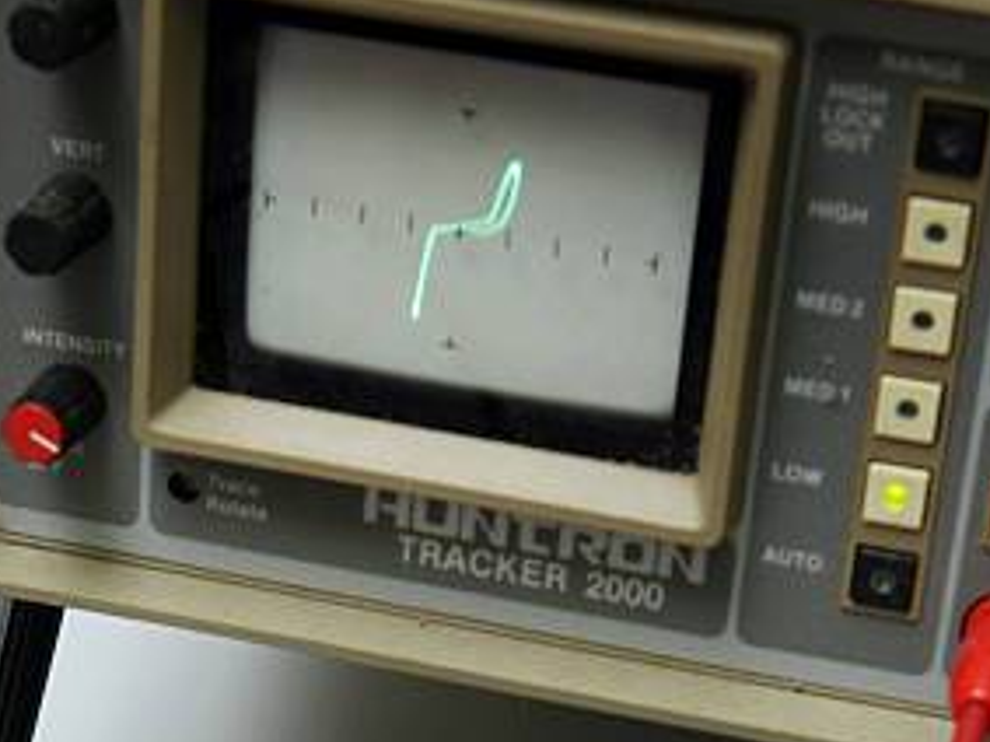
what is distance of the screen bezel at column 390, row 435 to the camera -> Looking through the camera, the screen bezel at column 390, row 435 is about 74.8 cm away.
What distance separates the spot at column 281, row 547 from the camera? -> The estimated depth of the spot at column 281, row 547 from the camera is 77.5 cm.
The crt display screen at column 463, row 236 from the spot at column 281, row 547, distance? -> Going straight from the crt display screen at column 463, row 236 to the spot at column 281, row 547 covers 7.8 cm.
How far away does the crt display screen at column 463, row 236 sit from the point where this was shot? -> The photo places the crt display screen at column 463, row 236 at a depth of 72.7 cm.
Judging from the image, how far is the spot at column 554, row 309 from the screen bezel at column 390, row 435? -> The spot at column 554, row 309 and the screen bezel at column 390, row 435 are 4.0 cm apart.
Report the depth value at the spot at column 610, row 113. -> From the lens, the spot at column 610, row 113 is about 71.3 cm away.
